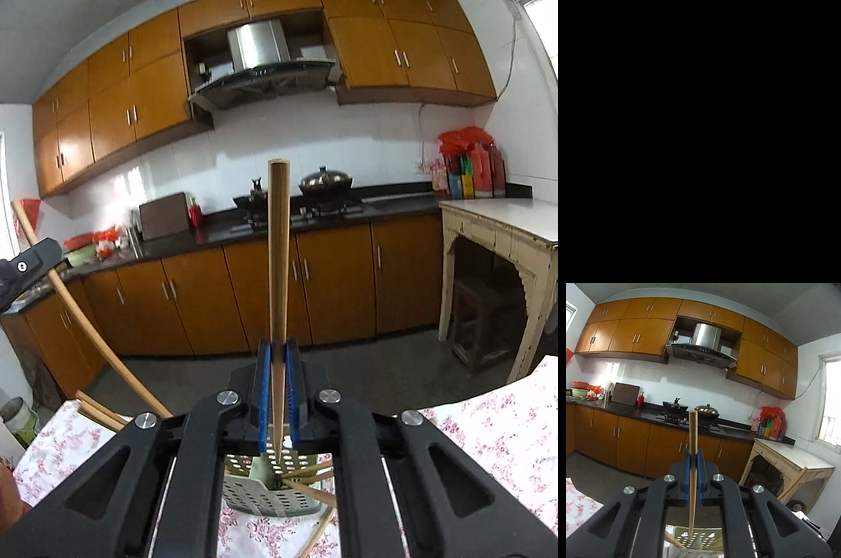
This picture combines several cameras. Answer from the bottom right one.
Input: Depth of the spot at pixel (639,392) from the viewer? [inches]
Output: 66.4 in
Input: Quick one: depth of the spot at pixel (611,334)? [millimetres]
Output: 1137 mm
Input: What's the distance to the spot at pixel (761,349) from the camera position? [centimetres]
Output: 148.3 cm
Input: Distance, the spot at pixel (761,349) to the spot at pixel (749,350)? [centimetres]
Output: 22.4 cm
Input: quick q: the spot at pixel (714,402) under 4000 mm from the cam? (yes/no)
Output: Yes
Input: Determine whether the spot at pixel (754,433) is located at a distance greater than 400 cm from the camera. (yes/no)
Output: No
